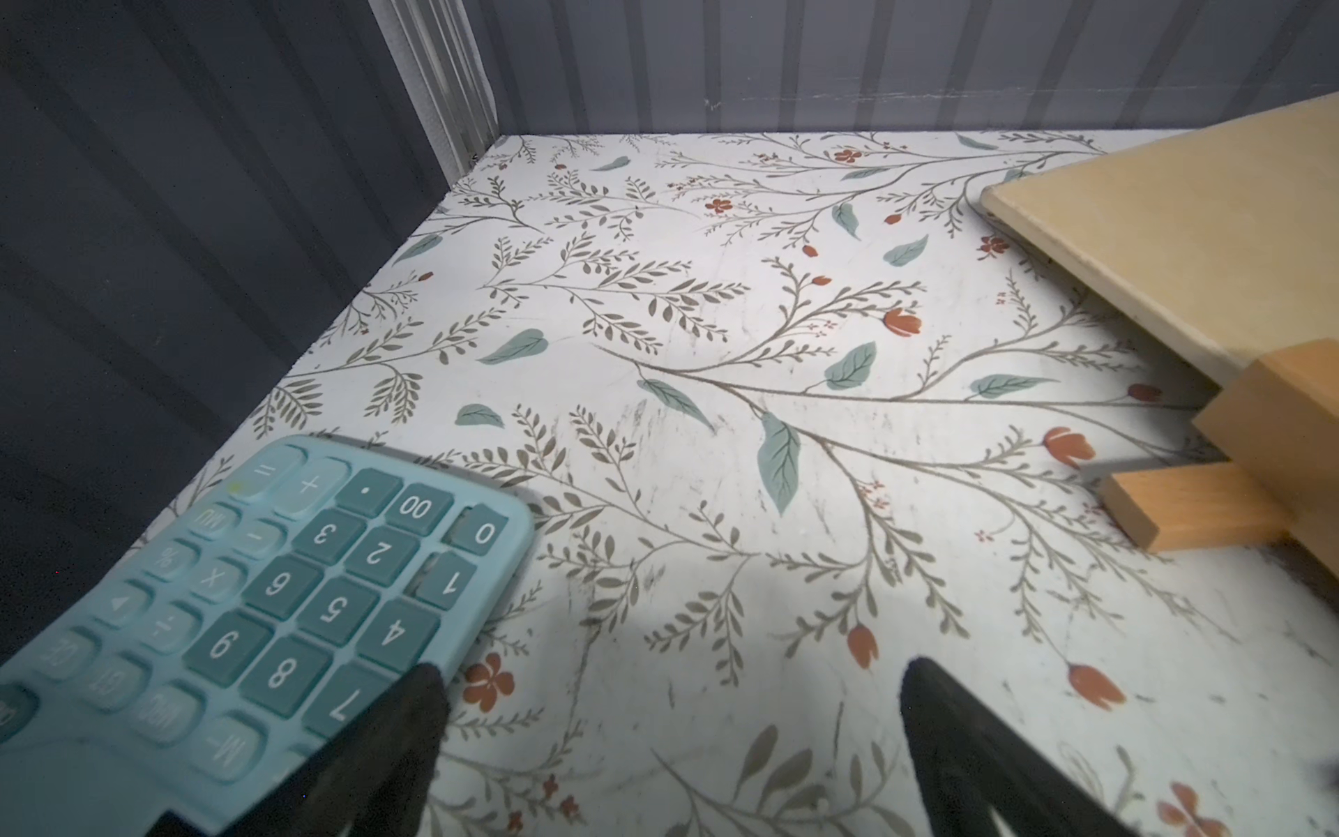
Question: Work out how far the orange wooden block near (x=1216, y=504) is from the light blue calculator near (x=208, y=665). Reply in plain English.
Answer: Taking depth into account, the orange wooden block near (x=1216, y=504) and the light blue calculator near (x=208, y=665) are 28.6 centimetres apart.

